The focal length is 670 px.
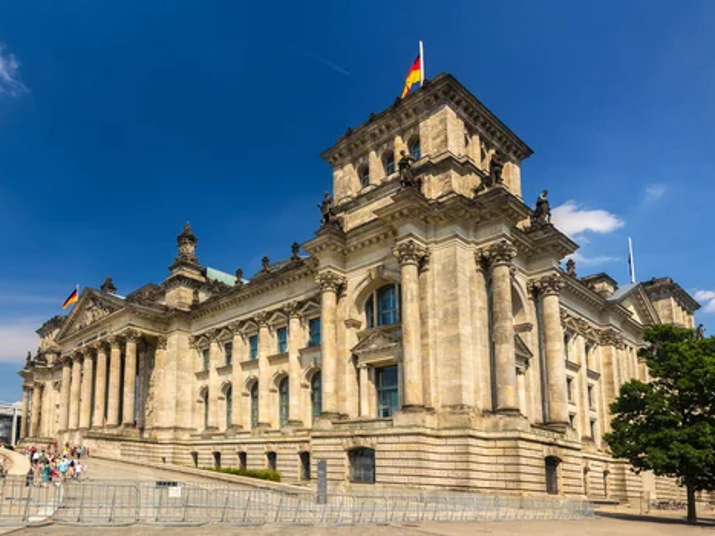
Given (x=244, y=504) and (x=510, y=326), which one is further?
(x=510, y=326)

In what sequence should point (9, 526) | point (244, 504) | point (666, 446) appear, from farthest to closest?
1. point (666, 446)
2. point (244, 504)
3. point (9, 526)

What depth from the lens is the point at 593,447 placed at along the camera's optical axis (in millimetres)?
46150

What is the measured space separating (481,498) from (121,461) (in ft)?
83.3

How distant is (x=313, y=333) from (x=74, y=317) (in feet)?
104

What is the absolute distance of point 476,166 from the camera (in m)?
39.7

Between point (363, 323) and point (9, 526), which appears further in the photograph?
point (363, 323)

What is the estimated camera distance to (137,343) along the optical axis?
186ft

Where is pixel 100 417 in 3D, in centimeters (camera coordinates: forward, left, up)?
(5647, 2122, -1233)

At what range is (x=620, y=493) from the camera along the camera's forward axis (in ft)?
156

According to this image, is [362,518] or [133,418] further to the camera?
[133,418]

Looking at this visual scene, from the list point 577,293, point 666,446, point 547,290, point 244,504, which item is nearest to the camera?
point 244,504

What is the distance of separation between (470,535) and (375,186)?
84.6 ft

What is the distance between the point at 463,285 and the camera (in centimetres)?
3465

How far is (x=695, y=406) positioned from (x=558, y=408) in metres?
7.04

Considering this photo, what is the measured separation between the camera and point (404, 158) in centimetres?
3692

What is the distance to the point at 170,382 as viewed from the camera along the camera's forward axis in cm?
5512

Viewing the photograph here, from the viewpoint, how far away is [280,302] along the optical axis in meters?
48.2

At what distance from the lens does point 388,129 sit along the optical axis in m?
42.2

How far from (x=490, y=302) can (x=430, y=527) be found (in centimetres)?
1616

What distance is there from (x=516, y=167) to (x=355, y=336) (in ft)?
53.8

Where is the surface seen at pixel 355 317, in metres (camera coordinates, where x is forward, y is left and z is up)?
(39.42, 0.08, -2.92)

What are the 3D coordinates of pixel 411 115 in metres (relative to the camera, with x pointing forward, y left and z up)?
(40.67, -3.27, 9.27)
